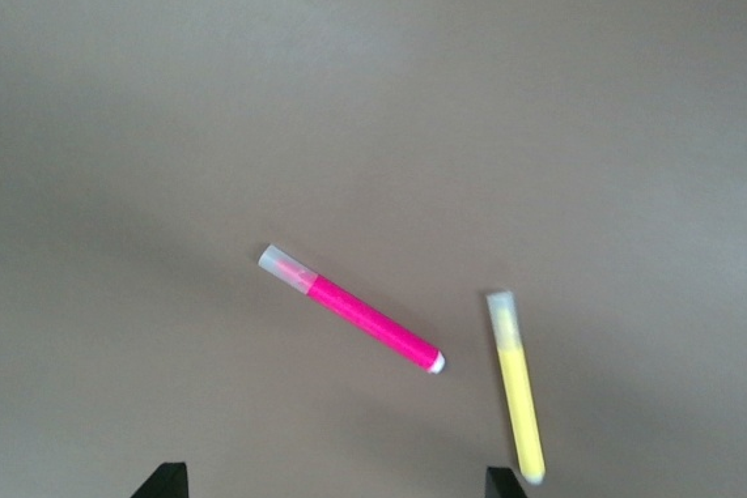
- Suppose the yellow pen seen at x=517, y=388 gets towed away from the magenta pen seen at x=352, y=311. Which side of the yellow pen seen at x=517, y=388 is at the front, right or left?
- Right
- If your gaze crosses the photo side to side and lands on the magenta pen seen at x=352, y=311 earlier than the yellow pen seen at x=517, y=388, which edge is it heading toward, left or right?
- Right
